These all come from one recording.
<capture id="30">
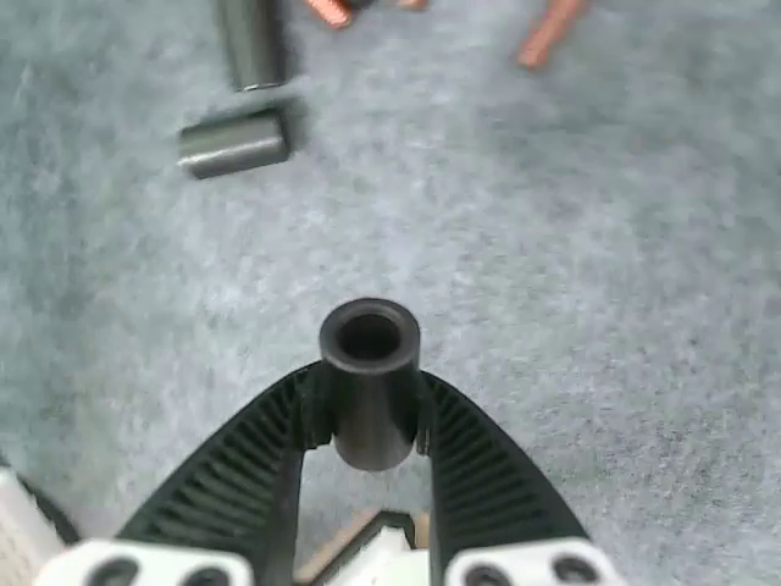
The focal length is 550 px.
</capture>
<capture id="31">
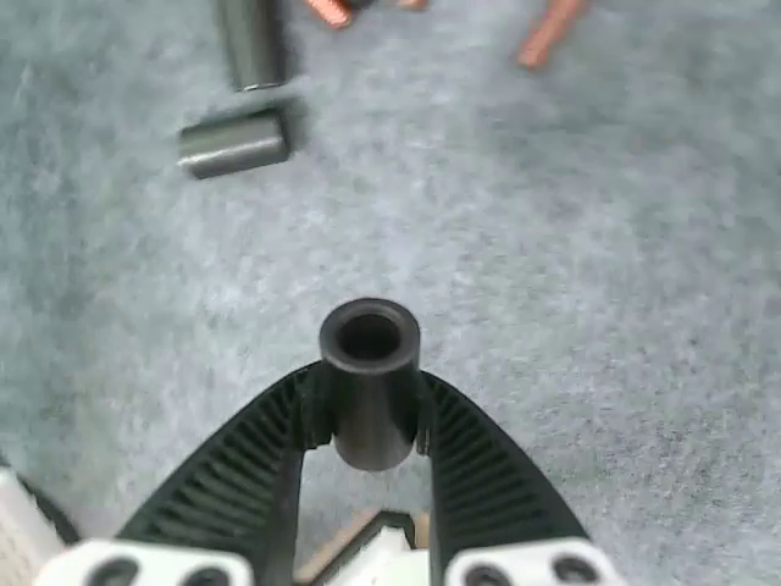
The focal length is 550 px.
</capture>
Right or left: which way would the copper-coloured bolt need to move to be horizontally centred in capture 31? left
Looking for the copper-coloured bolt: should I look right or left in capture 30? right
